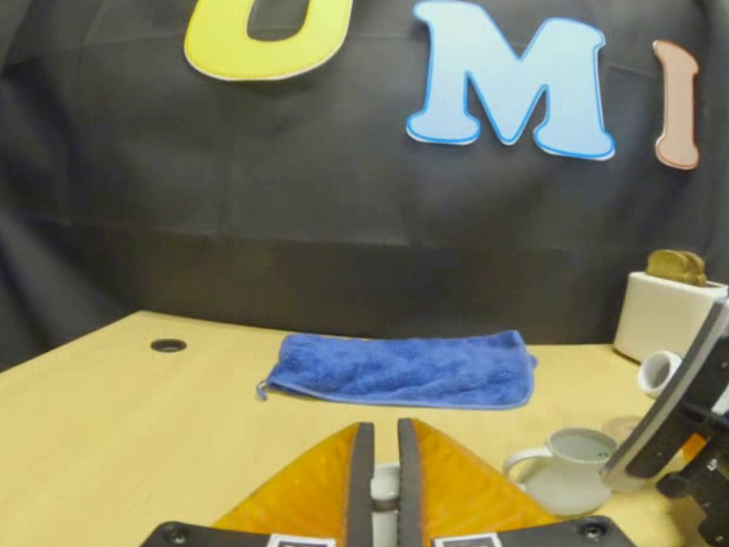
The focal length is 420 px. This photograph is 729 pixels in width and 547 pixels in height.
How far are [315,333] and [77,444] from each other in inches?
19.59

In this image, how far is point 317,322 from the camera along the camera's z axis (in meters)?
0.739

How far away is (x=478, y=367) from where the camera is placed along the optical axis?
21.48 inches

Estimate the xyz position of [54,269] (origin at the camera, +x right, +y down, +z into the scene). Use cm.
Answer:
(-61.4, 0.3, 65.1)

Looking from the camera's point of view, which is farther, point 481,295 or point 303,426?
point 481,295

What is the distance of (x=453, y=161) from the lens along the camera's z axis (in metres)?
0.668

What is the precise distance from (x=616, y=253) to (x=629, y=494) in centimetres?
56.8

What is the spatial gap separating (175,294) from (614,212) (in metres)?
0.849

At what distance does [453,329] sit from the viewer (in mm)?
739

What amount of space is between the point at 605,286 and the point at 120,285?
3.090 feet

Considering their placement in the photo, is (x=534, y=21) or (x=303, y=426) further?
(x=534, y=21)

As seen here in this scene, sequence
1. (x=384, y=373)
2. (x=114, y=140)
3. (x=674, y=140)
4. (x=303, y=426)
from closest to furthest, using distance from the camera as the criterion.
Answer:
1. (x=303, y=426)
2. (x=384, y=373)
3. (x=114, y=140)
4. (x=674, y=140)

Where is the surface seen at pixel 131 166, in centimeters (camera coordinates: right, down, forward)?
(-41.3, -20.4, 62.4)

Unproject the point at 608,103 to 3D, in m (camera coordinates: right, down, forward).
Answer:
(0.478, -0.373, 0.646)

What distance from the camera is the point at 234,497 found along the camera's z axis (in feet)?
0.908

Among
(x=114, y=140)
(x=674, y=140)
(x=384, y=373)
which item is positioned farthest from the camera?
(x=674, y=140)

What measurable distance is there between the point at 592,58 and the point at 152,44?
844mm

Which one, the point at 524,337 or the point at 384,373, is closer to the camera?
the point at 384,373

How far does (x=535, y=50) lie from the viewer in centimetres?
62.4

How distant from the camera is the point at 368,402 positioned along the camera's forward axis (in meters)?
0.491

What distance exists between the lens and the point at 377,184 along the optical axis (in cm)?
67.7

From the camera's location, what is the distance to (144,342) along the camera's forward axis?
23.05 inches

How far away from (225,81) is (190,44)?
0.115m
